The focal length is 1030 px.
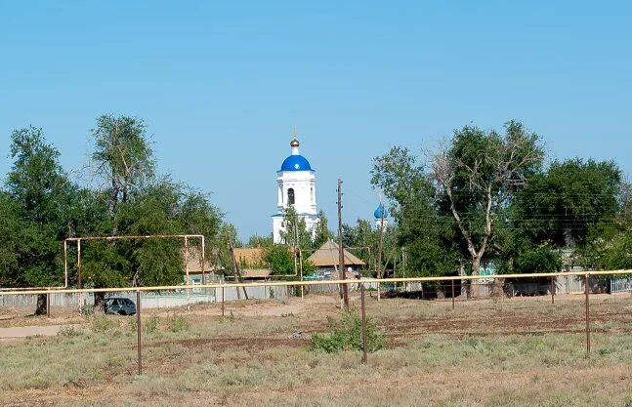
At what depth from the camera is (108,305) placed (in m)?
59.9

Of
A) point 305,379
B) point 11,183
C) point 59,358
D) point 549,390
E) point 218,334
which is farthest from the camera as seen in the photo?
point 11,183

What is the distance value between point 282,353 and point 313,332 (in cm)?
848

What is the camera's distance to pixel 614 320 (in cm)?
3979

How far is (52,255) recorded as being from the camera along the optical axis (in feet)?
228

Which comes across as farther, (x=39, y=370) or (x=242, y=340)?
(x=242, y=340)

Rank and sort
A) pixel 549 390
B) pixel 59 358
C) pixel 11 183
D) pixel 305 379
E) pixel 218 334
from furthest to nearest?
pixel 11 183 → pixel 218 334 → pixel 59 358 → pixel 305 379 → pixel 549 390

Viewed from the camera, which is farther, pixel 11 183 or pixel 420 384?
pixel 11 183

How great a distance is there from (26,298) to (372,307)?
1115 inches

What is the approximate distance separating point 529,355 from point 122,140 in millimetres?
55725

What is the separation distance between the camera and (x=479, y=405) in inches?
715

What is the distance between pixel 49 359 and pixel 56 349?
4.15m

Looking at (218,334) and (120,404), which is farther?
(218,334)

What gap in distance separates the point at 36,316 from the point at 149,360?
112 feet

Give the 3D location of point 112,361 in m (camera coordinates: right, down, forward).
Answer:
(-5.90, 4.60, 29.64)

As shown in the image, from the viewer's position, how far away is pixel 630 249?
77.4 m

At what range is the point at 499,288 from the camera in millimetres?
73948

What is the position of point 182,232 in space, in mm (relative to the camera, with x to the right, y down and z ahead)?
(-9689, 2123, 74321)

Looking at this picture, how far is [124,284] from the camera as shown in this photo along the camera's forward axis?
225ft

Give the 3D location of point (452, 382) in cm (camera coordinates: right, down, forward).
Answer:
(294, 385, 2225)

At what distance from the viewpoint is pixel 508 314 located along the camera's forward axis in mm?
46951

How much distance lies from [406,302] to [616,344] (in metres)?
36.2

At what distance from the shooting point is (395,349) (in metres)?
30.1
